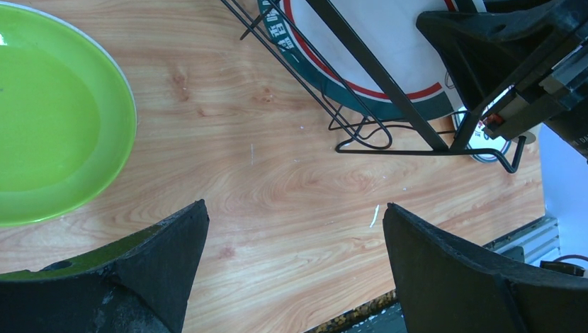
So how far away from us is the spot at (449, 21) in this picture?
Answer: 0.190 m
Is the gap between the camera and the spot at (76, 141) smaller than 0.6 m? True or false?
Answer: True
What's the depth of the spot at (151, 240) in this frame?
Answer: 0.093 m
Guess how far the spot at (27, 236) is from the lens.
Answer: 0.230 m
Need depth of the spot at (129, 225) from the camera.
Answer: 0.265 m
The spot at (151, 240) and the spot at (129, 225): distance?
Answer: 0.200 m
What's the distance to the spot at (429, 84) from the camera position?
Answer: 0.241 m
